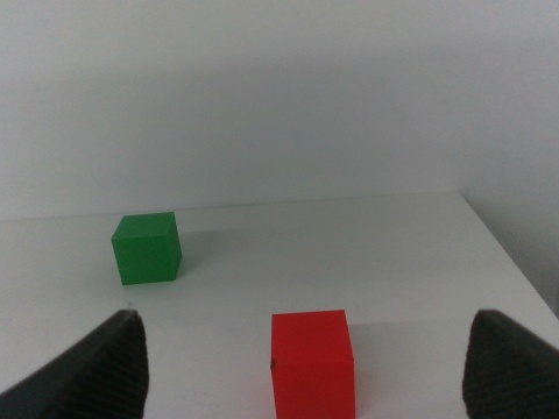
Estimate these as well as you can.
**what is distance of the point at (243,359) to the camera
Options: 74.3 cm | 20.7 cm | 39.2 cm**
39.2 cm

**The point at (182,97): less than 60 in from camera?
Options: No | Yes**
Yes

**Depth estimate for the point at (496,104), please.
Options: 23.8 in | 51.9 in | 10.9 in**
23.8 in

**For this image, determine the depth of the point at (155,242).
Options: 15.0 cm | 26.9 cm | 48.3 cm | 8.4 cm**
48.3 cm

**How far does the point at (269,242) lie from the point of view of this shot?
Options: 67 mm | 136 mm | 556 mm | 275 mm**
556 mm

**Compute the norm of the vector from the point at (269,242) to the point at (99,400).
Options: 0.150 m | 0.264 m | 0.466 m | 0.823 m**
0.466 m

